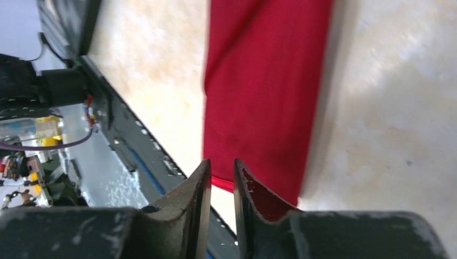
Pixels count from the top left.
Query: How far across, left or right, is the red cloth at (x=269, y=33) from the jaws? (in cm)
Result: 2.8 cm right
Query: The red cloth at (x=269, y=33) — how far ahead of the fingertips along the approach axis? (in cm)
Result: Approx. 5.3 cm
